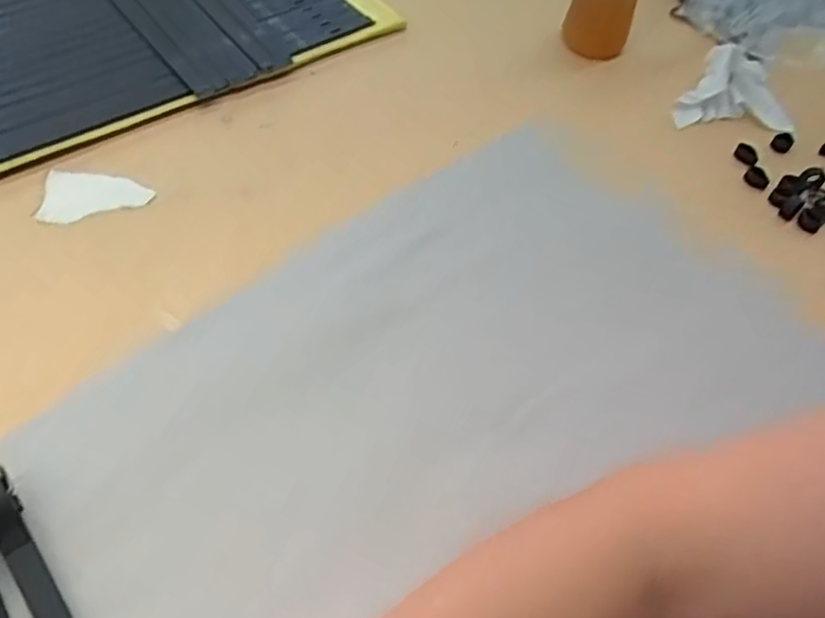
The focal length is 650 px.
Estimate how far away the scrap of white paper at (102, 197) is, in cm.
50.0
